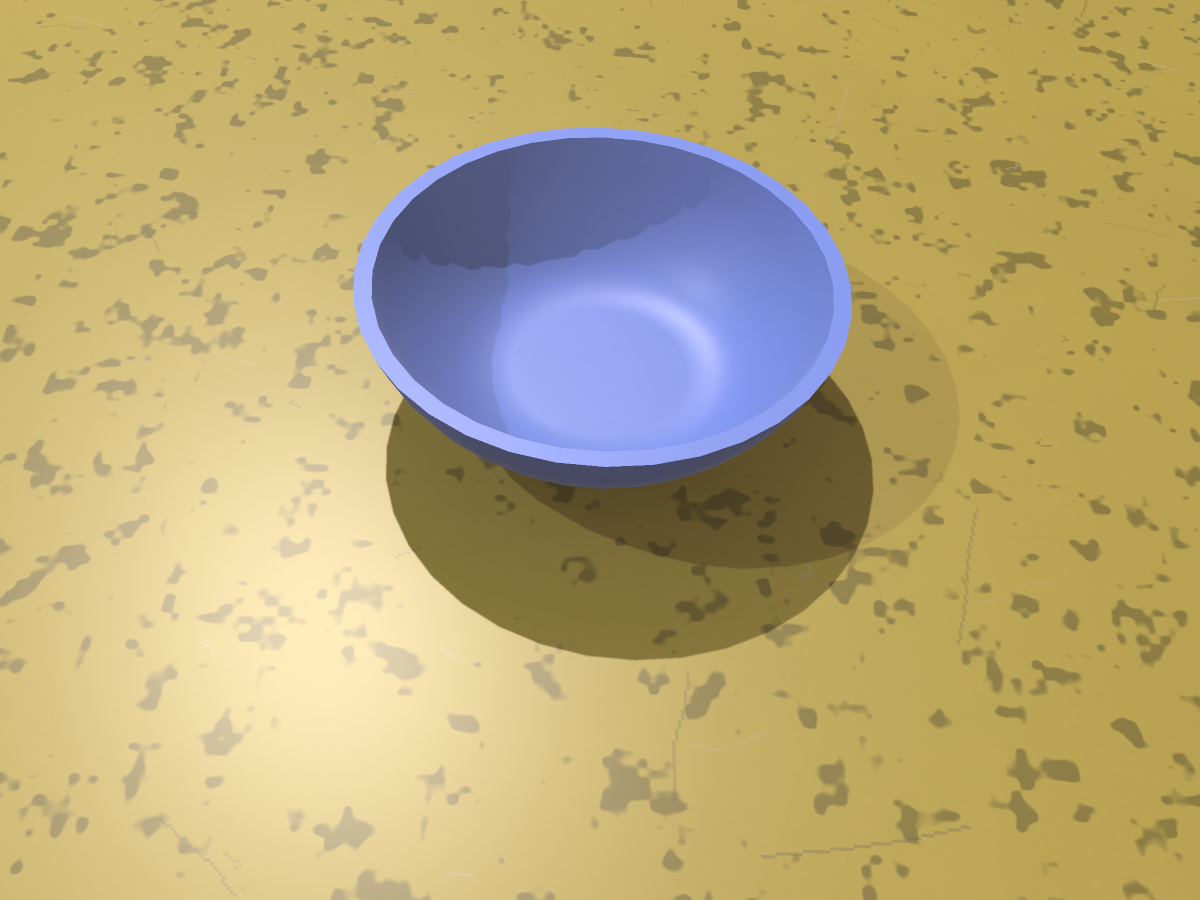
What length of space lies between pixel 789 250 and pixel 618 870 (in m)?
0.11

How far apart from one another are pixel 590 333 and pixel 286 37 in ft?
0.40

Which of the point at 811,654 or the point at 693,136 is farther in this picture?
the point at 693,136

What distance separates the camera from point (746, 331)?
0.26 m

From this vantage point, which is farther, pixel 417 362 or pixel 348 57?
pixel 348 57

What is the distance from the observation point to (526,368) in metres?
0.25

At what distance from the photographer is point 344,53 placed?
322 millimetres

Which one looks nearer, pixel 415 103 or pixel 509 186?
pixel 509 186

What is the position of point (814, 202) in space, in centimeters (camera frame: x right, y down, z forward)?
(4.5, -5.1, 29.3)

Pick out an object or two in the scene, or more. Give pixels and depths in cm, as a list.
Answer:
- bowl (602, 304): 26.4 cm

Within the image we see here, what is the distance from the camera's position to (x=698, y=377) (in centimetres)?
25.3

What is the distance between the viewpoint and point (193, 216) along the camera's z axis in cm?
28.2

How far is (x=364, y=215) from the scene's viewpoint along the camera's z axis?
285 mm

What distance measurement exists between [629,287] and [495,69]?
0.08 metres

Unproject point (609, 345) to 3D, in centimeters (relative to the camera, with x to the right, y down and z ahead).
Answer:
(0.2, -1.9, 25.7)

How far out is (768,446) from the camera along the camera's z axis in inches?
9.77

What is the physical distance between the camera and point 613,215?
267mm

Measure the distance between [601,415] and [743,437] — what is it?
3.9 centimetres
